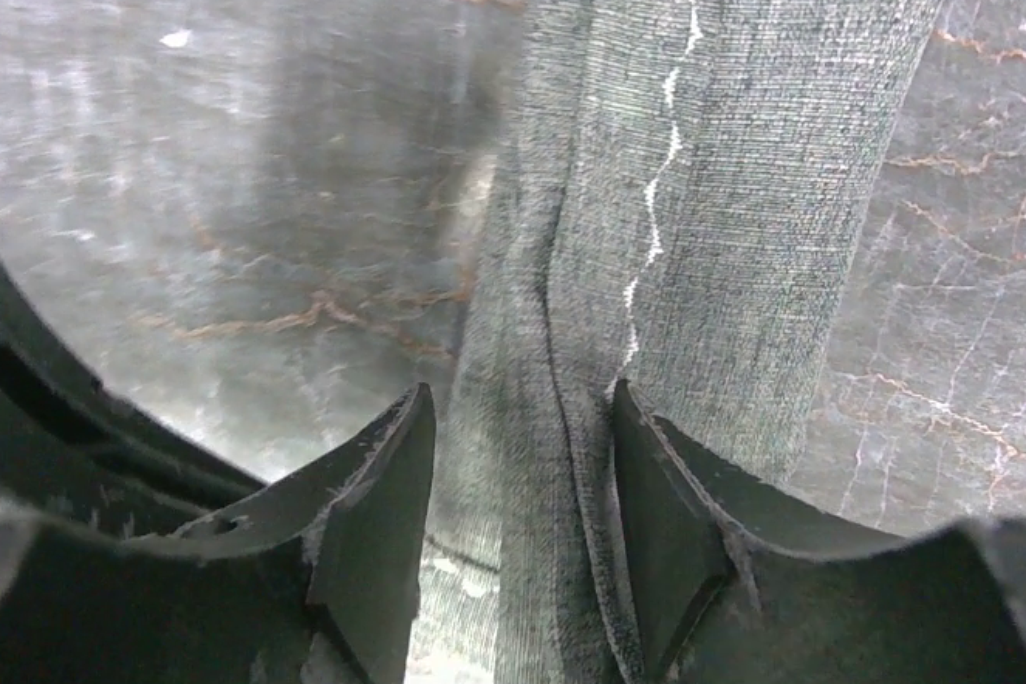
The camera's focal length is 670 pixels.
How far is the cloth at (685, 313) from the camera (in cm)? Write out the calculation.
True size ≈ 8.7 cm
Edge pixels: (478, 274), (823, 340)
Size in pixels = sqrt((823 - 478)^2 + (340 - 274)^2) = 351 px
Depth = focal length * true size / size in pixels = 670 * 8.7 / 351 = 16.6 cm
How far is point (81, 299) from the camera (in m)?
0.202
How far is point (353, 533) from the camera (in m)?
0.080
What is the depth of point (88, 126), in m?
0.190
